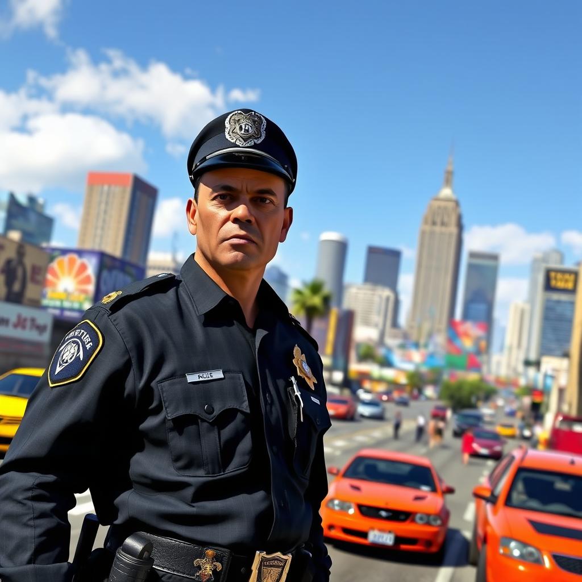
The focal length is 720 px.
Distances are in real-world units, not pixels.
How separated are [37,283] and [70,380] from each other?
54976mm

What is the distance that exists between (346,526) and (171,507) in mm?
7785

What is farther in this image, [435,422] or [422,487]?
[435,422]

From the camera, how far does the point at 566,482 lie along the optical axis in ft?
25.4

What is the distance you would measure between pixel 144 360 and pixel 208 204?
532 mm

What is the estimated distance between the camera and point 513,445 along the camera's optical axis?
146 ft

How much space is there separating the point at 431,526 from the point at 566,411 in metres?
55.1

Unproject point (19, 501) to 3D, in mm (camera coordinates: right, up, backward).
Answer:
(-620, -480, -1643)

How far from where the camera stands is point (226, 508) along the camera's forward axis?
1.82m

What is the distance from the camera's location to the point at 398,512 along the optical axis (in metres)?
9.27

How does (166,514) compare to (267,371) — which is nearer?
(166,514)

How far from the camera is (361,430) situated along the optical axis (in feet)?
118

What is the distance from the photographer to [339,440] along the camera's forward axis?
2884 cm

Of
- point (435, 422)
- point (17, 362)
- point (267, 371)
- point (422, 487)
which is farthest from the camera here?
point (17, 362)

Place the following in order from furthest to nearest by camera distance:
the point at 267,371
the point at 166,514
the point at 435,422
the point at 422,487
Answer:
the point at 435,422, the point at 422,487, the point at 267,371, the point at 166,514

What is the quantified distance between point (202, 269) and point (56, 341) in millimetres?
51813

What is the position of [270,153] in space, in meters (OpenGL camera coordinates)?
(-0.06, 0.43, -2.23)

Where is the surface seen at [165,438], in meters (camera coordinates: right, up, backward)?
(-0.32, -0.38, -1.84)

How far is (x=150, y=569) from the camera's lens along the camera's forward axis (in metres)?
1.75

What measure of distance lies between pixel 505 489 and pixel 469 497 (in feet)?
30.8

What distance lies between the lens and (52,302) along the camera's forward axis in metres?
60.3

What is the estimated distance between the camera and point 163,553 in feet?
5.84

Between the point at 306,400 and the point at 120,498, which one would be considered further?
the point at 306,400
